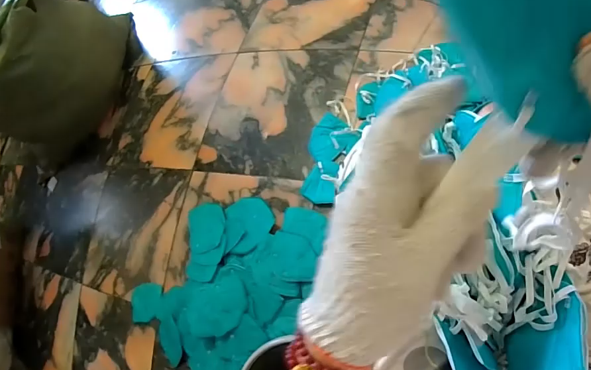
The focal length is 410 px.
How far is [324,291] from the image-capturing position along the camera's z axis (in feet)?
0.683

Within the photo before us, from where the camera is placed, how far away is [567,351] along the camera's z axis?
26.5cm

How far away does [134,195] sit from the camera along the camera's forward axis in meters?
1.228

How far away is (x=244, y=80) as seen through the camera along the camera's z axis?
1.180 metres

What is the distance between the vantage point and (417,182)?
0.202 meters

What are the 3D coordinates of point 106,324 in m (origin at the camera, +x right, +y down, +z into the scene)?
(-0.623, 0.385, 1.138)

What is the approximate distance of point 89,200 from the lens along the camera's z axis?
1.310 meters

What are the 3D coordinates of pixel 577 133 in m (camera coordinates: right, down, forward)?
(0.148, -0.036, 0.182)

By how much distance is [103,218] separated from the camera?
1291mm

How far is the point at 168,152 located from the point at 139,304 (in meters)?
0.444

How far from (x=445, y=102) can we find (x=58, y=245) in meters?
1.549

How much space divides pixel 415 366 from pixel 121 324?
3.262 ft

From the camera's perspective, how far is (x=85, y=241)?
1.293 m

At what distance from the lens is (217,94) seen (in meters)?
1.216

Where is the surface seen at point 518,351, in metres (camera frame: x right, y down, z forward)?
(0.217, 0.163, 0.333)
